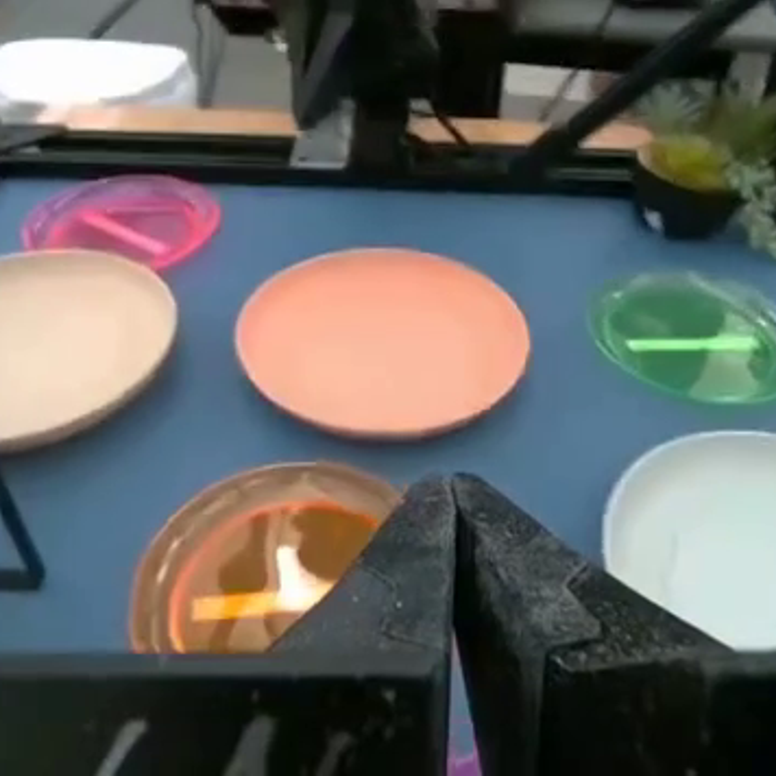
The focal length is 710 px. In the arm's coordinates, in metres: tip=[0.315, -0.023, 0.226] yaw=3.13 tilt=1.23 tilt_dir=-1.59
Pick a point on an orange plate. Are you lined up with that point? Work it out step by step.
Orange plate: pixel (271, 578)
Going straight down, the gripper lands: below the picture
Offset right in the picture ≈ -0.066 m
Offset up in the picture ≈ 0.144 m
Picture right, in the arm's axes = (cos(yaw), sin(yaw)) = (cos(3.13), sin(3.13)) = (-1.000, 0.012)
Picture up, in the arm's axes = (-sin(yaw), cos(yaw)) = (-0.012, -1.000)
Move = offset right × picture right + offset up × picture up = -0.066 × (-1.000, 0.012) + 0.144 × (-0.012, -1.000) = (0.064, -0.145) m
New position = tip + move = (0.315, -0.023) + (0.064, -0.145) = (0.379, -0.168) m
Length of the move = √(0.064² + (-0.145)²) = 0.158 m
Lined up (within 0.02 m)? 0.158 ≥ 0.02, so no
